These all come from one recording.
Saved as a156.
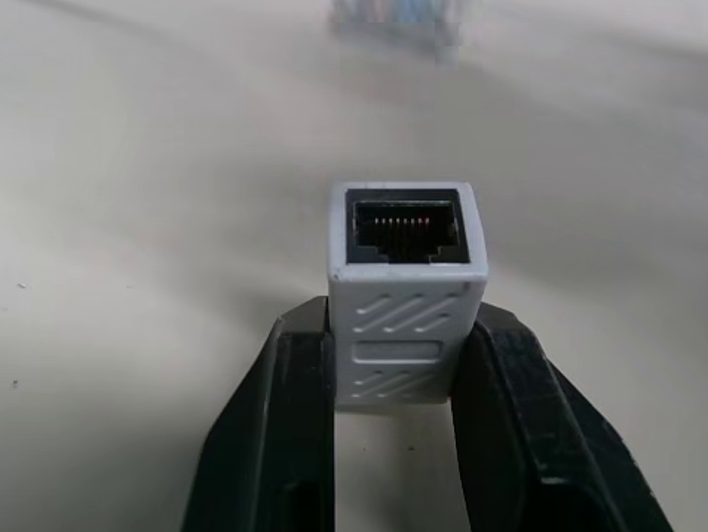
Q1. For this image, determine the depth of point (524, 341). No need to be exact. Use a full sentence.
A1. From the look of it, point (524, 341) is 8cm from the camera.

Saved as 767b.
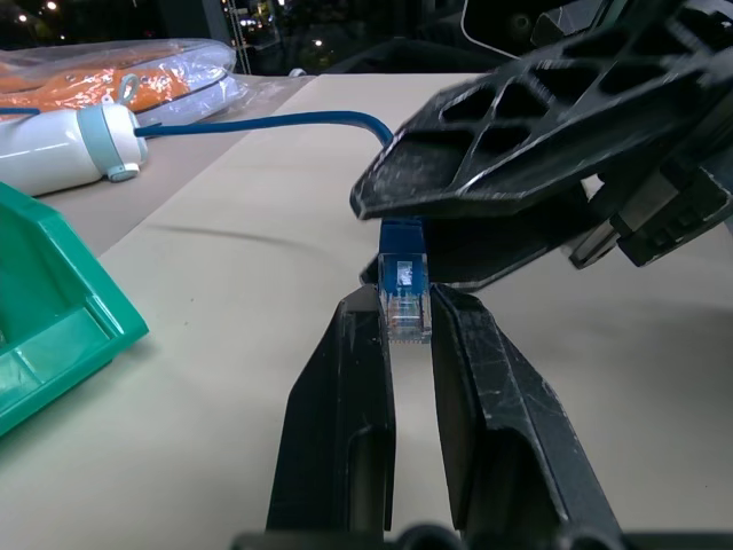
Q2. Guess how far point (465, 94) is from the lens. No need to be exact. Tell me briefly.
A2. Looking through the camera, point (465, 94) is about 9cm away.

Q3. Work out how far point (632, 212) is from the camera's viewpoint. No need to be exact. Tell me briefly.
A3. Point (632, 212) is at a depth of 11cm.

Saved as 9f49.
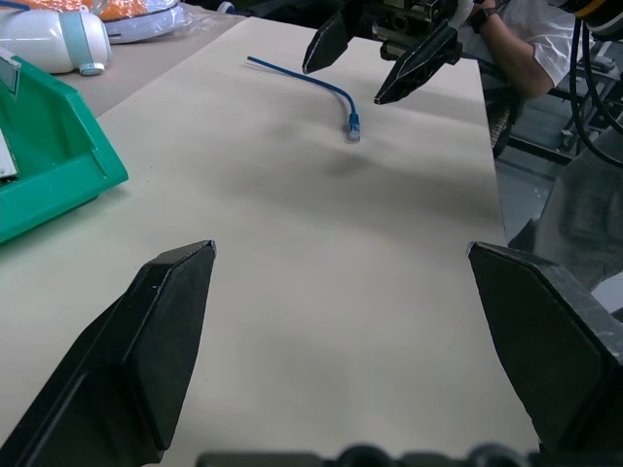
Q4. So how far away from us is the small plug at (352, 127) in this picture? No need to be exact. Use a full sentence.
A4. The small plug at (352, 127) appears at a camera distance of 38cm.

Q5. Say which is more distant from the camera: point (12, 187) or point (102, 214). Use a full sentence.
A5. Given point (12, 187) and point (102, 214), the farther one from the lens is point (102, 214).

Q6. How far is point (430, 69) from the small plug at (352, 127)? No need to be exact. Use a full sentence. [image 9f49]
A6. As the crow flies, point (430, 69) to the small plug at (352, 127) is 12cm.

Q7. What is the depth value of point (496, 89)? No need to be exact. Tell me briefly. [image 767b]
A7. The estimated depth of point (496, 89) from the camera is 9cm.

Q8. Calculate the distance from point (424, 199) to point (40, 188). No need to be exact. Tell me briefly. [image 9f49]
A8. Taking depth into account, point (424, 199) and point (40, 188) are 27cm apart.

